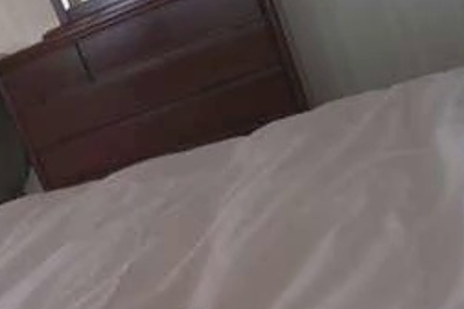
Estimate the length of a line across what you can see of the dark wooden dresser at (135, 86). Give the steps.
Actual span ≈ 112.4 cm
Opposite edges: (21, 133), (280, 27)
Span in pixels = √((280 - 21)² + (133 - 27)²) = 280 px
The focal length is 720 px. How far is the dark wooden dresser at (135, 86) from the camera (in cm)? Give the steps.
Depth = focal length · actual span / span in pixels = 720 · 112.4 / 280 = 289.0 cm
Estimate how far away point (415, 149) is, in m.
0.880
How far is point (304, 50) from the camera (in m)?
3.138
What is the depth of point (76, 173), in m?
3.004
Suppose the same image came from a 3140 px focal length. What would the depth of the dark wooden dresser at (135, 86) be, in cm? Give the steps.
Depth = focal length · actual span / span in pixels = 3140 · 112.4 / 280 = 1260.5 cm
